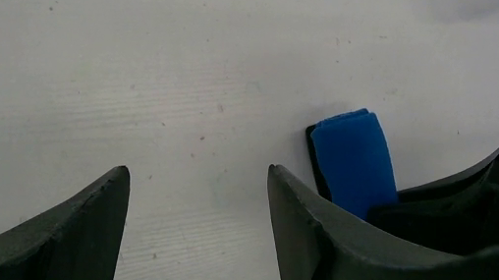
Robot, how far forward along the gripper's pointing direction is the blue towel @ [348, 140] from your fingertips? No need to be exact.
Approximately 10 cm.
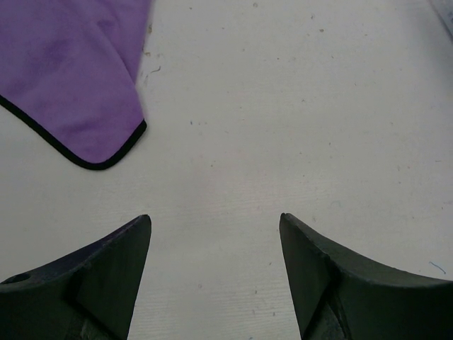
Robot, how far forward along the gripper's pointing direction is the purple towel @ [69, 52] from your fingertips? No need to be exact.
Approximately 28 cm.
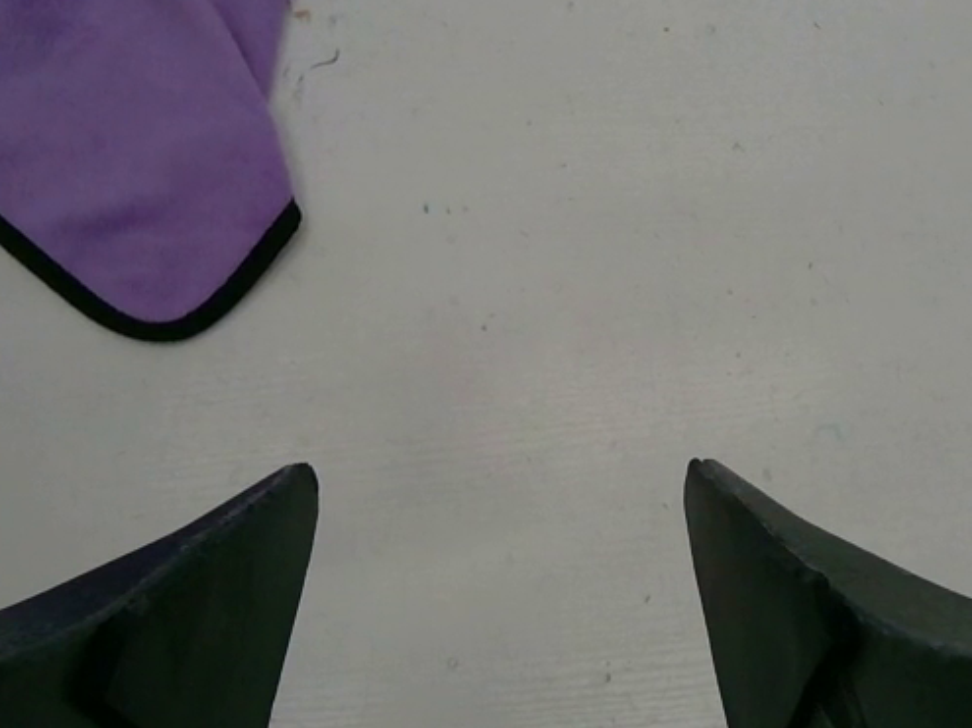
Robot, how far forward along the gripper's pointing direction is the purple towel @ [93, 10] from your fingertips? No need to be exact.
Approximately 27 cm.
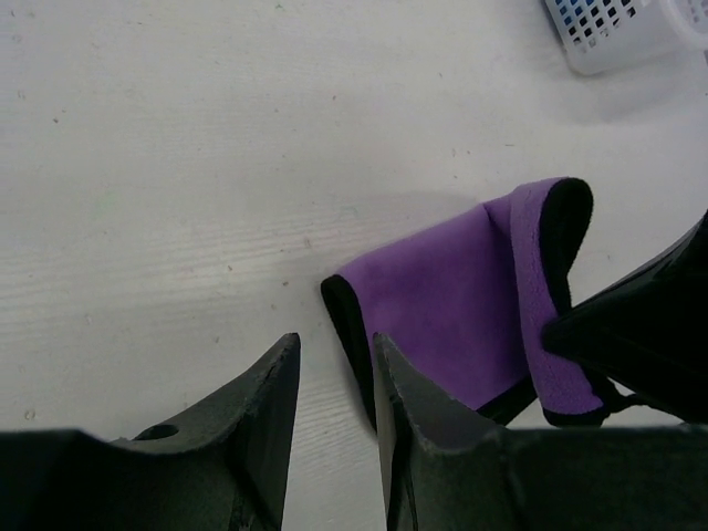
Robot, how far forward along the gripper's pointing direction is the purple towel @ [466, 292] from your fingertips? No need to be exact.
Approximately 10 cm.
